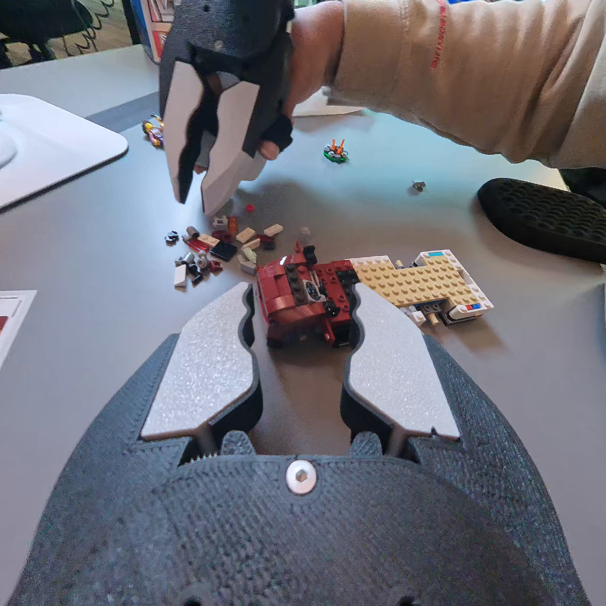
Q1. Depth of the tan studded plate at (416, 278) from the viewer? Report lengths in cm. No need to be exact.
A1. Roughly 20 cm

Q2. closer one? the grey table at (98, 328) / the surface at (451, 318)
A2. The grey table at (98, 328)

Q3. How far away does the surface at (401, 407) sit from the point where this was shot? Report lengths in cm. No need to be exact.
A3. Roughly 7 cm

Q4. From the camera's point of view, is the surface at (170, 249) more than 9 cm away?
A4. Yes

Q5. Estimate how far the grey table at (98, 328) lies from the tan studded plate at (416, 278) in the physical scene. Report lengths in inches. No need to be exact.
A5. Roughly 9 in

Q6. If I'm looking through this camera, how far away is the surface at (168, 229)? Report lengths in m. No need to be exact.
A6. Roughly 0.21 m

